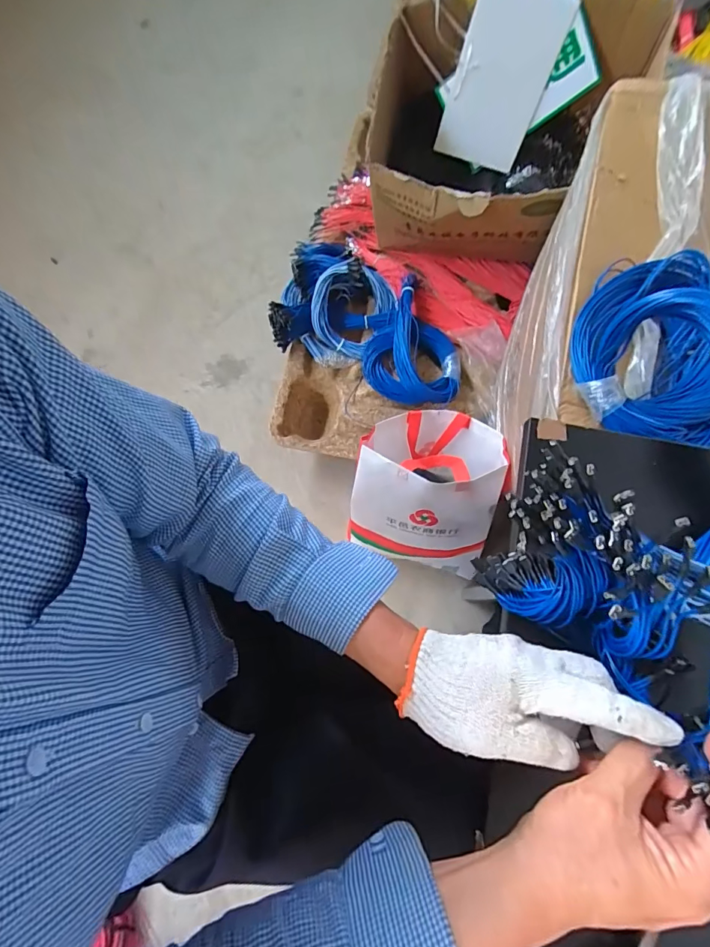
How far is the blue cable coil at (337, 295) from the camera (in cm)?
102.0
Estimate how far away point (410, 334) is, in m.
0.976
